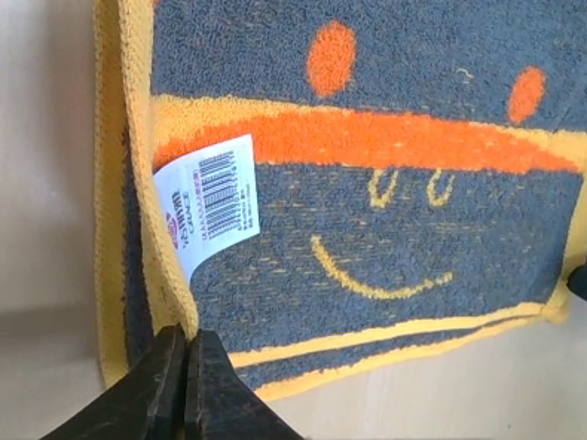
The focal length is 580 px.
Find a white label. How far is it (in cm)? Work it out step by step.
Position in the image: (208, 198)
Edge pixels: (199, 150), (229, 246)
Apparent size = sqrt((229 - 199)^2 + (246 - 150)^2) = 101 px
True size: about 3.0 cm
Distance = focal length * true size / apparent size = 580 * 3.0 / 101 = 17.2 cm
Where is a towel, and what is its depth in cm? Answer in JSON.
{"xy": [387, 91], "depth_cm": 18.6}
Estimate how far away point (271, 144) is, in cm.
17.1
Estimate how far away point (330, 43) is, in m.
0.169
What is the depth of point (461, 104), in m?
0.206
